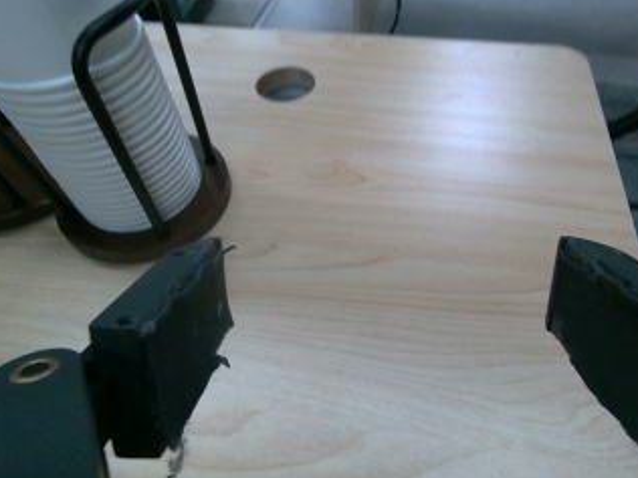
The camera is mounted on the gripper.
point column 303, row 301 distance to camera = 24 cm
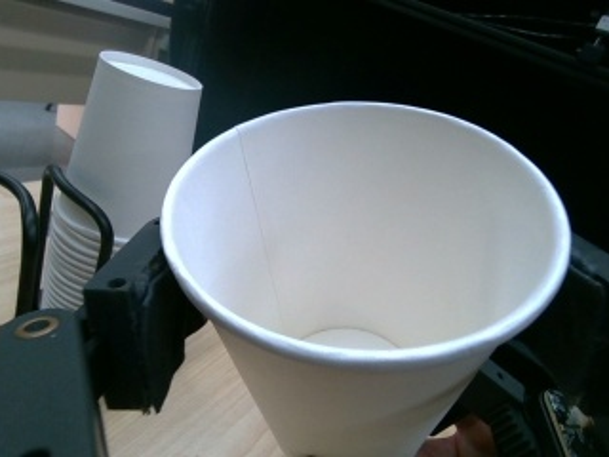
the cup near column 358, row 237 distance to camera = 13 cm
